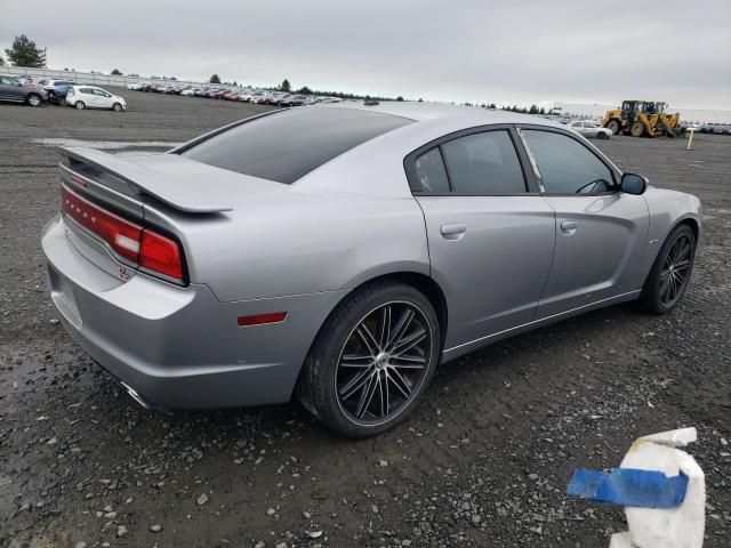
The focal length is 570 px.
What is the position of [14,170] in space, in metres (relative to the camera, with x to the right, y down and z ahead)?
(-5.85, -1.72, 9.46)

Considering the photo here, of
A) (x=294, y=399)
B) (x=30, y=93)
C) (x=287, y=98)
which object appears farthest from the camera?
(x=287, y=98)

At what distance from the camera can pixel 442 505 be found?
232cm

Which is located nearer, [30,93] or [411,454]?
[411,454]

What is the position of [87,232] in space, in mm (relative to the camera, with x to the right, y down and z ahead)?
(-1239, -186, 2529)

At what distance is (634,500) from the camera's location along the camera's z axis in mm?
1381

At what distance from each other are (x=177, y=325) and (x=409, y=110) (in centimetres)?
194

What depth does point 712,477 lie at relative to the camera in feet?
8.55

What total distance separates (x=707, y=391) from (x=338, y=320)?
94.5 inches

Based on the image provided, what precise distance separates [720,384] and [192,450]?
121 inches

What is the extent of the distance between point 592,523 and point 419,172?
1.72 meters

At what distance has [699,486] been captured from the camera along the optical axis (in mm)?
1292

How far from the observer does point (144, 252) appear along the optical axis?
2.15 meters

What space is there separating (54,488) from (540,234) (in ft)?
8.72

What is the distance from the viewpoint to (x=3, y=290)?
4.23 meters

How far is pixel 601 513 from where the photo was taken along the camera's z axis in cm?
233

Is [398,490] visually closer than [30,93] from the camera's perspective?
Yes

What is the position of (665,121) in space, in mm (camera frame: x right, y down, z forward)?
(20813, -10585, 39406)

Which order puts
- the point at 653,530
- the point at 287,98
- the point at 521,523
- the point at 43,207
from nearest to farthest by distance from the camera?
the point at 653,530
the point at 521,523
the point at 43,207
the point at 287,98

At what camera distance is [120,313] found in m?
2.14

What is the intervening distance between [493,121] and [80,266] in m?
2.31

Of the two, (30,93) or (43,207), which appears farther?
(30,93)

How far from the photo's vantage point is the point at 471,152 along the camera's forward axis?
310 cm
